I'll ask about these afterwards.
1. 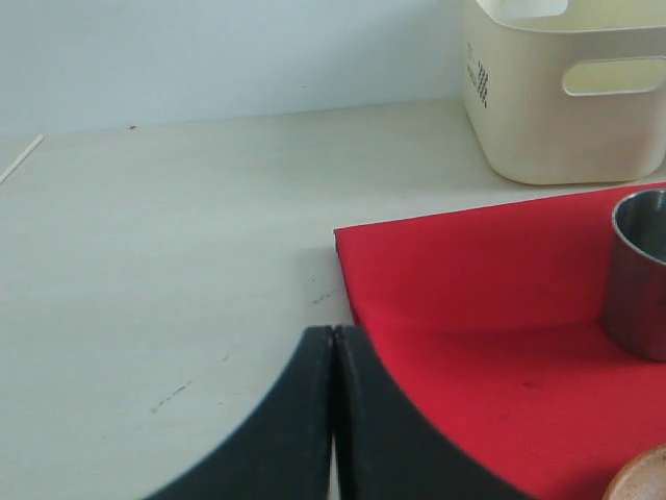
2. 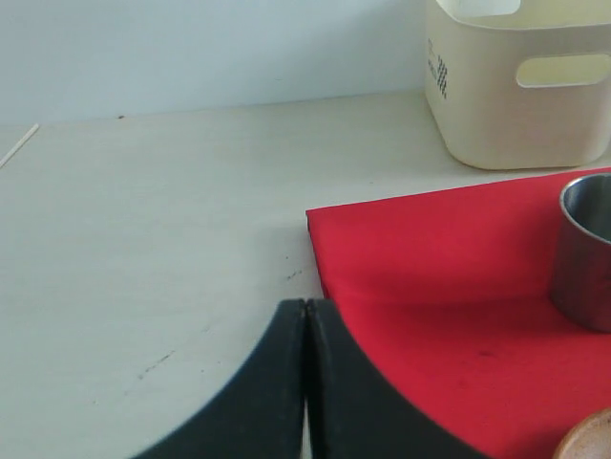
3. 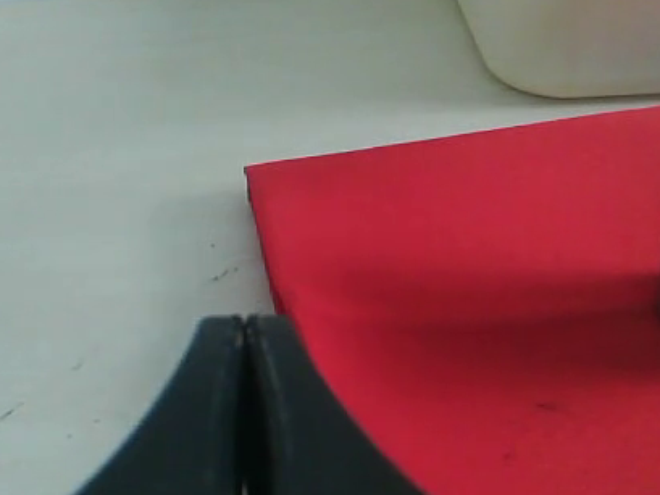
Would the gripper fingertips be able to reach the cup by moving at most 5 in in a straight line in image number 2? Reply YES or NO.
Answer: NO
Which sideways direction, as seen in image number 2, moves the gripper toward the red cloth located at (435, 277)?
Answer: right
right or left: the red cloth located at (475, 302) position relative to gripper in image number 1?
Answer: right
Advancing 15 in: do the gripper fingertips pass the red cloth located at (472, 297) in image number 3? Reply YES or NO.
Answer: YES
